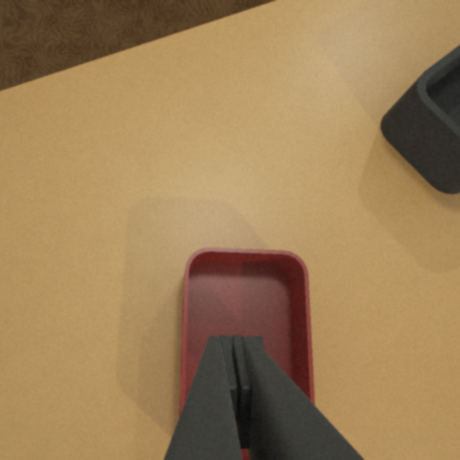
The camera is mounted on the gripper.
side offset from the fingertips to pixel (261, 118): Right 5.7 centimetres
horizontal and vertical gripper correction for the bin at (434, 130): Right 19.3 centimetres, then up 5.0 centimetres
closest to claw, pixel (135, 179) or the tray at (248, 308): The tray at (248, 308)
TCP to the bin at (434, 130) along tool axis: 25.1 centimetres
